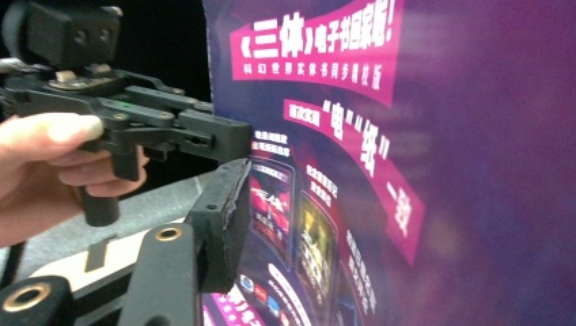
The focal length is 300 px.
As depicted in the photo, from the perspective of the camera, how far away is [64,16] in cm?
15.9

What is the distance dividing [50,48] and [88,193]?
0.314ft

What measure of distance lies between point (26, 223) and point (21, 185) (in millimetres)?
36

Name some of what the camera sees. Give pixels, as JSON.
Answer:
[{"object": "cover", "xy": [408, 136]}]

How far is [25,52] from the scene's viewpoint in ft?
0.526

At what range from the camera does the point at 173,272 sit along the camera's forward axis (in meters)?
0.059

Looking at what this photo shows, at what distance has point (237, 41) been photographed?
0.160m

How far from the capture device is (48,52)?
0.164 meters

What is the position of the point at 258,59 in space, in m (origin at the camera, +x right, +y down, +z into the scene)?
(-0.014, -0.053, 0.152)

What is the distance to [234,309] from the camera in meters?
0.229

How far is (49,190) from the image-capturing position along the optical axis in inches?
8.15

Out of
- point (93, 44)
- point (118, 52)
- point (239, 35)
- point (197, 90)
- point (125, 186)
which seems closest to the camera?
point (239, 35)

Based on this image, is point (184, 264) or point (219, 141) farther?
point (219, 141)

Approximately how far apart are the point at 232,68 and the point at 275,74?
0.035 m

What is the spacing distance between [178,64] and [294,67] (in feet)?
3.561

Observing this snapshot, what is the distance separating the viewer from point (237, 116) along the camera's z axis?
177 mm

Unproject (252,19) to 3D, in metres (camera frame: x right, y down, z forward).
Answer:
(-0.018, -0.072, 0.148)
